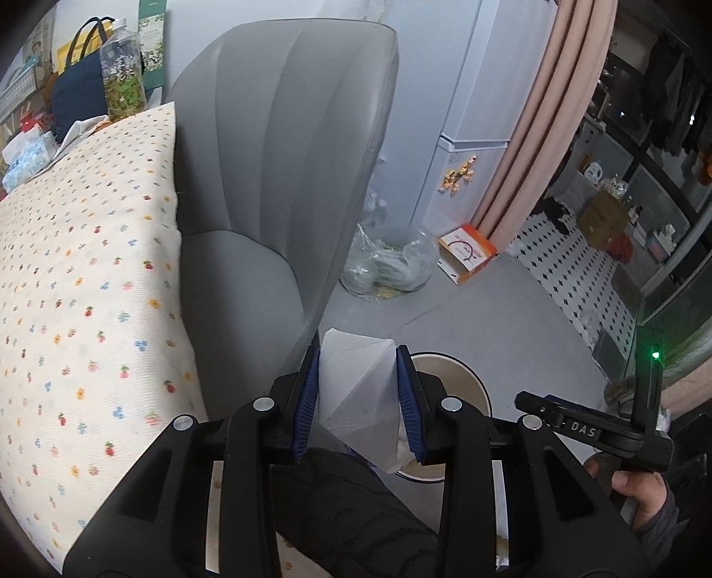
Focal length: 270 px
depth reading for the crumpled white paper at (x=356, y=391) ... 103 mm
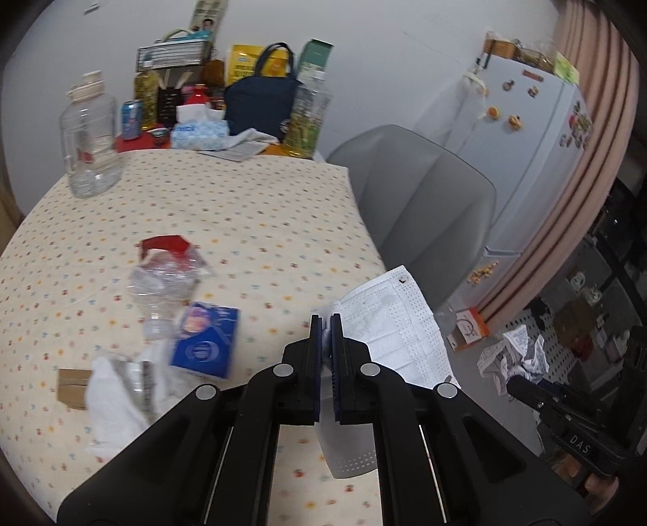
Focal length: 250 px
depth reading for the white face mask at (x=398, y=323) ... 134 mm
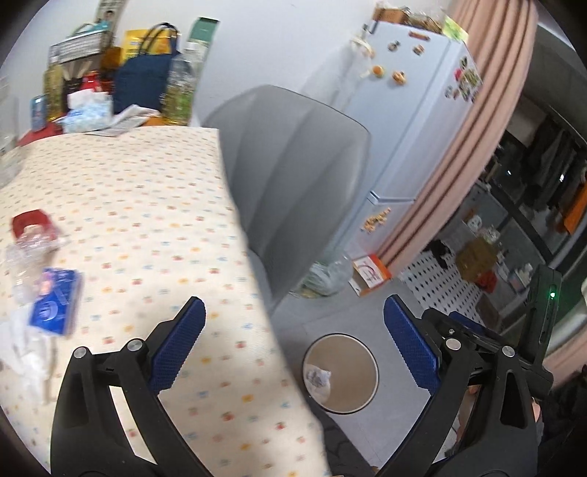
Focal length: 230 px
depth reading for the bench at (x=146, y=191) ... 286 mm
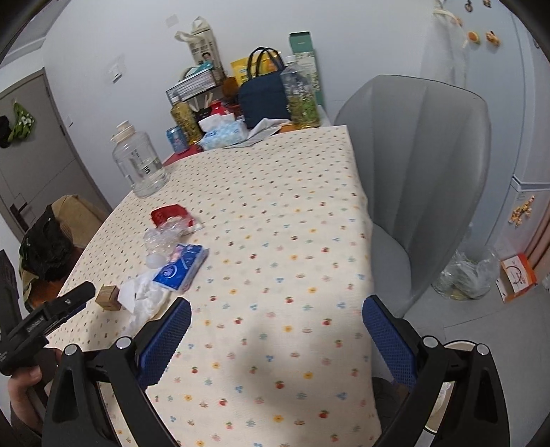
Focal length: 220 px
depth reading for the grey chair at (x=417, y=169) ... 442 mm
